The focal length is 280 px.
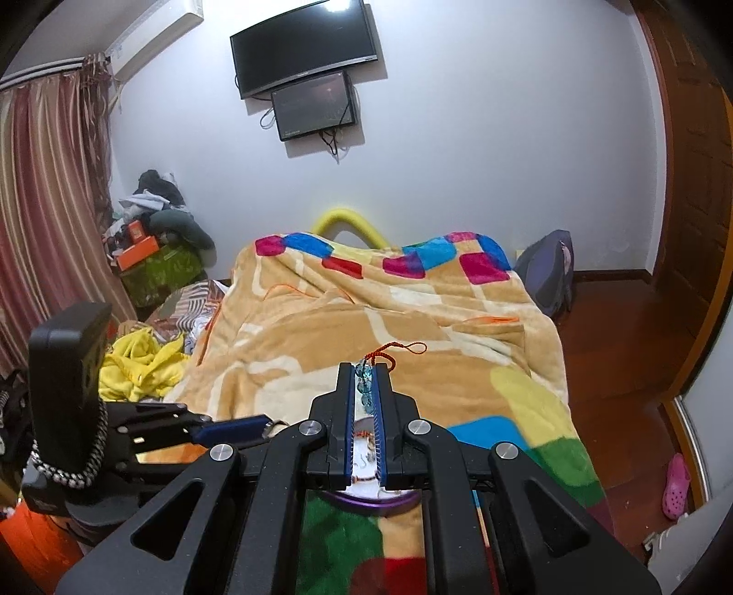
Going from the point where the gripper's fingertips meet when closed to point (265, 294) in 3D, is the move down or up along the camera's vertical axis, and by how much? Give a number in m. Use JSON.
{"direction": "up", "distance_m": 0.058}

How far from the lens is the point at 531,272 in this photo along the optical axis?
1.17 m

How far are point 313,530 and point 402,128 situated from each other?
142.7 centimetres

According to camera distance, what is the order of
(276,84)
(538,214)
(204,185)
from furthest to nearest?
(204,185) > (538,214) > (276,84)

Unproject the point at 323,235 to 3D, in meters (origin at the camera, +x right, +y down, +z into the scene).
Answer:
(-0.181, -0.365, 1.493)

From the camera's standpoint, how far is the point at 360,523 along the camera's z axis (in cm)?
18.7

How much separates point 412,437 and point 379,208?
142.3 cm

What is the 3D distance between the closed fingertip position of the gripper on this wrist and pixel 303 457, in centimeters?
6.4

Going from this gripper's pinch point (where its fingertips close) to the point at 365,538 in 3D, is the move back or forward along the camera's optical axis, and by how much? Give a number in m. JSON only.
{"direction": "forward", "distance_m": 0.044}

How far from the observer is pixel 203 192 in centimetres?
149.4

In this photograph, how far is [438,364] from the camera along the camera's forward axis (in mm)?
348

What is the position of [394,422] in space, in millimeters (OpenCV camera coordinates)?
(11, 36, 80)

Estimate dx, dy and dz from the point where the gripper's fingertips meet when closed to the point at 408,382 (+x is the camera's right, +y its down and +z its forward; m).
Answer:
(0.062, 0.061, 0.203)

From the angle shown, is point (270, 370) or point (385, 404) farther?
point (270, 370)

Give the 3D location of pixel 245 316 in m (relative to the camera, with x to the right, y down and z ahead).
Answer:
(-0.258, 0.031, 0.622)

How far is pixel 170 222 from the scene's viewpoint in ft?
4.54

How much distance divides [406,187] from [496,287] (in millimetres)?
899

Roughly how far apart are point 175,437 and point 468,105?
1481 millimetres

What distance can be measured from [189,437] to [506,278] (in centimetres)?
66.1

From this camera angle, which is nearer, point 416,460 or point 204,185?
point 416,460

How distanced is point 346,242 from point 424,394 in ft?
4.19

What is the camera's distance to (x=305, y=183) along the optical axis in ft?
4.54

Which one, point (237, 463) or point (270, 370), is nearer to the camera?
point (237, 463)

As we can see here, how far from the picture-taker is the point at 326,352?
387 millimetres

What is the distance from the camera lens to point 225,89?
3.682 feet

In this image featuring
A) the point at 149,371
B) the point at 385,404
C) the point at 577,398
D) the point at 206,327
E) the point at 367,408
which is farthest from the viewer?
the point at 577,398

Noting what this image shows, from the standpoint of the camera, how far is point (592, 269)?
50.72 inches
